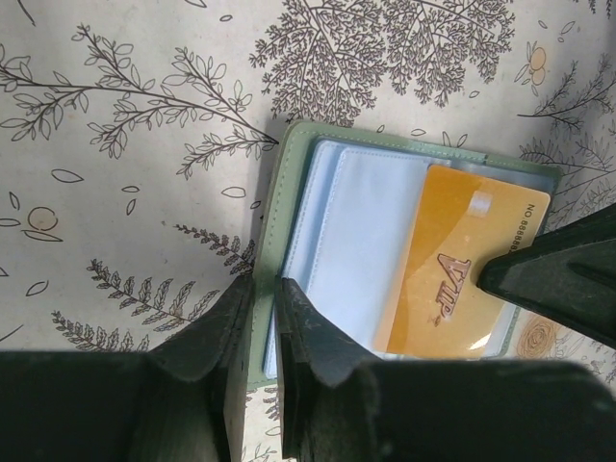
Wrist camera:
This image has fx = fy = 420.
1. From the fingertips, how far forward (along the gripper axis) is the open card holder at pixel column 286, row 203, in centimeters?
Roughly 2.1 centimeters.
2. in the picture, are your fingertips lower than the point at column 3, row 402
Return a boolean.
False.
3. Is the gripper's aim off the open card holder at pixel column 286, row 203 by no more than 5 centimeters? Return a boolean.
True
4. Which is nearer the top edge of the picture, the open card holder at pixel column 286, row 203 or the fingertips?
The open card holder at pixel column 286, row 203.
